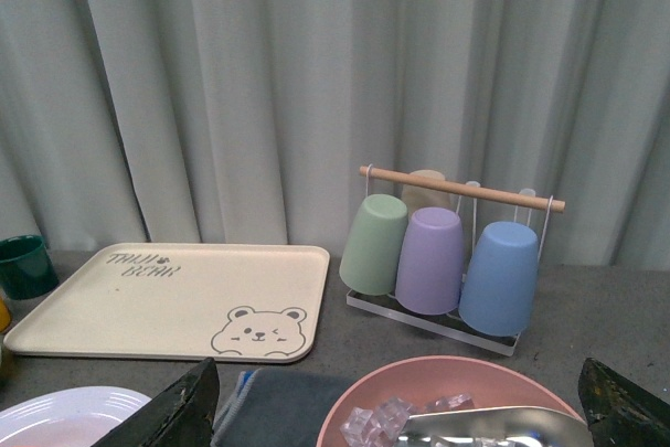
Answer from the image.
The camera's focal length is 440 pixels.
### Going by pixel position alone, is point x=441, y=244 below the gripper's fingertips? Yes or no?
no

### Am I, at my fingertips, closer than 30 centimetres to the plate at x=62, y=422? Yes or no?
no

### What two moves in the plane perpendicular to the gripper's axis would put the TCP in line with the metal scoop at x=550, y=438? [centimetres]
12.7 centimetres right and 18.2 centimetres down

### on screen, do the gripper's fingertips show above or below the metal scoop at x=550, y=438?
above

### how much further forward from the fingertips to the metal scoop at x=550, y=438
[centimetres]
about 12.8 centimetres

